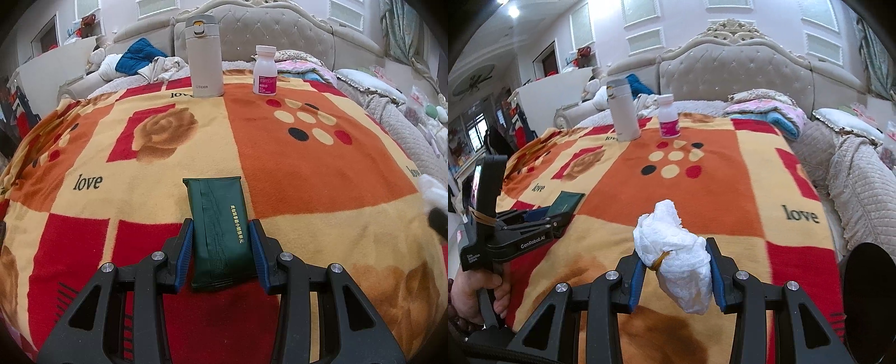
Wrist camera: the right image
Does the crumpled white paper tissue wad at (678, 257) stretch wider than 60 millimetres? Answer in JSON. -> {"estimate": false}
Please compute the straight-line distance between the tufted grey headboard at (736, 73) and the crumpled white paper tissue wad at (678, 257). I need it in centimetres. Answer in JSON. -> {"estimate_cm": 156.4}
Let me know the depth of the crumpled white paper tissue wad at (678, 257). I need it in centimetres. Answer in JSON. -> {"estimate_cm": 8.6}
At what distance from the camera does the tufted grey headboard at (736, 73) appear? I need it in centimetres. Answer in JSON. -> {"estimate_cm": 108.8}
